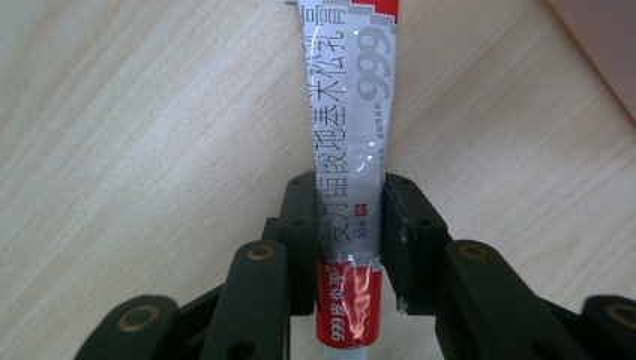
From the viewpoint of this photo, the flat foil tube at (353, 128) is 85 millimeters away.
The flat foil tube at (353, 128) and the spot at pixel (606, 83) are 95 millimeters apart.
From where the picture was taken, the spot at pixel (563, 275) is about 124 millimeters away.
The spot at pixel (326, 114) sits 84 millimeters from the camera.
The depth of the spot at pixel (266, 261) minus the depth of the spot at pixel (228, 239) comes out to -45 millimeters.
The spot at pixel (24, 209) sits 104 millimeters from the camera.
